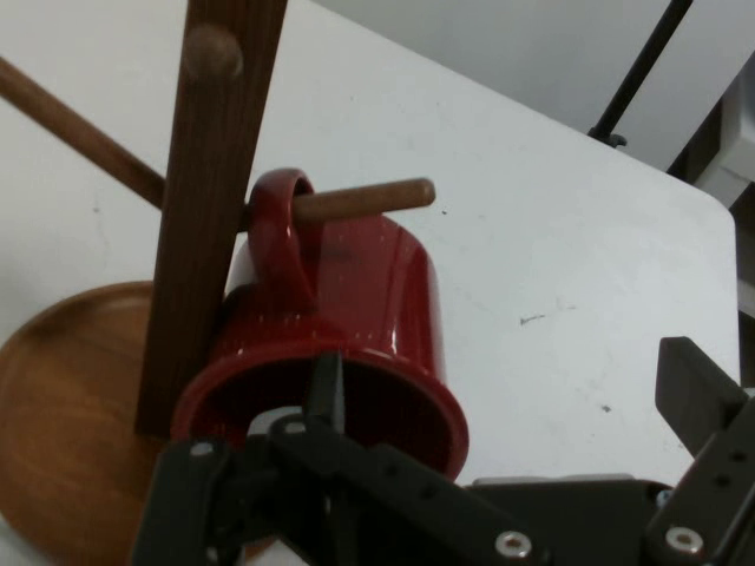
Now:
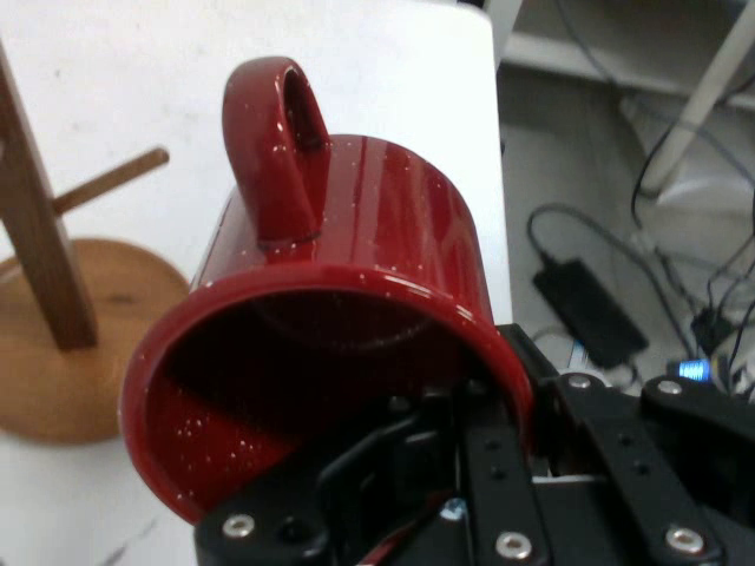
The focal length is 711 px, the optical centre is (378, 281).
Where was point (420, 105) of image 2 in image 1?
[644, 283]
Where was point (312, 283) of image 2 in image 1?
moved
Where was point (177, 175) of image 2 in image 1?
hidden
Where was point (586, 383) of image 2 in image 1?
on the gripper
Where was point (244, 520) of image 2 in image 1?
on the gripper
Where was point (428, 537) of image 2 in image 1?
on the gripper
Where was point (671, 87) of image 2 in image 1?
out of view
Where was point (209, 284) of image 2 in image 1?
moved
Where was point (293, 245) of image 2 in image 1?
moved
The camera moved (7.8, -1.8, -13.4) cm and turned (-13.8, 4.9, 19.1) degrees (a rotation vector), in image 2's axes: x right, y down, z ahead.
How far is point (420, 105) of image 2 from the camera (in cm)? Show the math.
In image 1: (644, 283)
Lens distortion: small
Corrected for the turn = (644, 283) rotated by (13.8, -4.9, -19.1) degrees = (544, 34)
Disparity in x = 544 - 420 = 124 px
Pixels from centre = 544 - 378 = 166 px
Depth = (focal length * move right - pixels from centre * move ahead) / disparity = (711 * 7.8 - 166 * (-13.4)) / 124 = (5545.8 - (-2224.4)) / 124 = 7770.2 / 124 = 62.7 cm
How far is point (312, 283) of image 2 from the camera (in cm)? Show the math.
In image 1: it moved, so can't triangulate
Depth by eye ~ 13.6 cm
